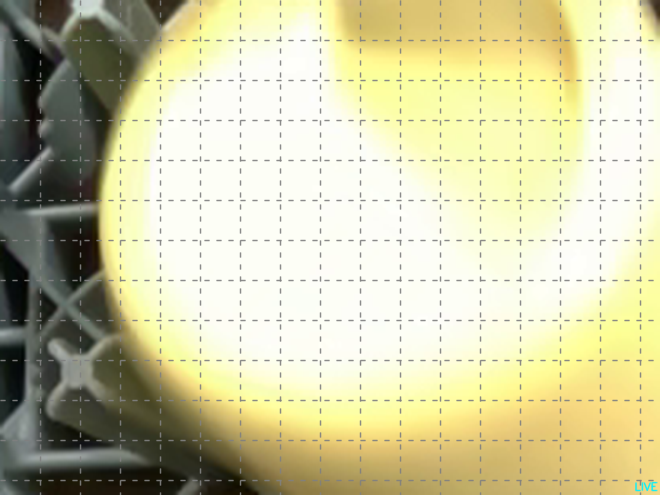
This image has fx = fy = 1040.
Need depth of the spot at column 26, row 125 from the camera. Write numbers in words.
Twenty-four centimetres.
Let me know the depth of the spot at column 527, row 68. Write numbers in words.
Eleven centimetres.
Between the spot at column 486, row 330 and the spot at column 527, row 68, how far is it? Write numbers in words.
Three centimetres.
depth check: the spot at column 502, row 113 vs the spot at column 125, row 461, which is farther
The spot at column 125, row 461.
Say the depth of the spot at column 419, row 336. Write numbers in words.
Ten centimetres.
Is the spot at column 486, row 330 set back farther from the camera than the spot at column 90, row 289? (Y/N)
N.
